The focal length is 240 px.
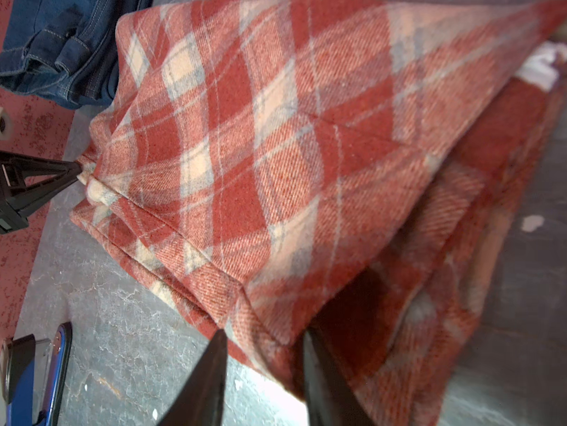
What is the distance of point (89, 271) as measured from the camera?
311mm

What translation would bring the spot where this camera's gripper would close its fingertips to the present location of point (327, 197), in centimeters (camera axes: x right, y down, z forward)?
(3.1, -5.5, 2.5)

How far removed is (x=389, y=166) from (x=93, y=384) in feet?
1.224

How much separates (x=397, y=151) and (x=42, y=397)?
0.490m

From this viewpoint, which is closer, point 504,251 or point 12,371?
point 504,251

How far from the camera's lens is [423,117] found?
0.346 ft

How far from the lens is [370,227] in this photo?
0.104 m

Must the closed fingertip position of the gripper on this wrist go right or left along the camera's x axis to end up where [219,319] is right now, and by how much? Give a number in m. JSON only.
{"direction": "left", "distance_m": 0.033}

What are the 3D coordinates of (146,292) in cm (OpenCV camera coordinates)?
(-14.2, 7.7, 23.7)

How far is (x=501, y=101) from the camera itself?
3.82 inches

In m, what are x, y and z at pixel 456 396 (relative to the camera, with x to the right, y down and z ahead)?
(0.074, 0.074, 0.113)

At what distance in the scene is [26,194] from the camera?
24.4 cm

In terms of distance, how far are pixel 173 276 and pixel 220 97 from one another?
0.487ft

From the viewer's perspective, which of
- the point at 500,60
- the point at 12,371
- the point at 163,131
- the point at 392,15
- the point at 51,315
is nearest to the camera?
the point at 500,60

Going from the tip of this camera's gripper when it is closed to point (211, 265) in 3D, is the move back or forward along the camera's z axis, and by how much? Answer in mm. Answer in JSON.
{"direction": "forward", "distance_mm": 78}

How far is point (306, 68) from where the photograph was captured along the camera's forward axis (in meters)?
0.141

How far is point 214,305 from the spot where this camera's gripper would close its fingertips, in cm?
7.8

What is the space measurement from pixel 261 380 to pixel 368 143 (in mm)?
150

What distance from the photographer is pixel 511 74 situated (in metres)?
0.093

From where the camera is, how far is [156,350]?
21.6 cm

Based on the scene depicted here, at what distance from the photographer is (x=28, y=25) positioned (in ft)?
0.989

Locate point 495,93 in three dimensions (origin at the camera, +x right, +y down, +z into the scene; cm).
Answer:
(7.8, -4.1, 9.5)

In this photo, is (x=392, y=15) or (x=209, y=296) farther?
(x=209, y=296)

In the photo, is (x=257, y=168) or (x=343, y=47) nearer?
(x=343, y=47)

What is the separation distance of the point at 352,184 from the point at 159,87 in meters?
0.224

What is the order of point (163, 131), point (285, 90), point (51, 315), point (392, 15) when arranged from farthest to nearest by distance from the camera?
point (51, 315) > point (163, 131) > point (285, 90) > point (392, 15)

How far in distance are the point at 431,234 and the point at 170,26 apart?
27.8 centimetres
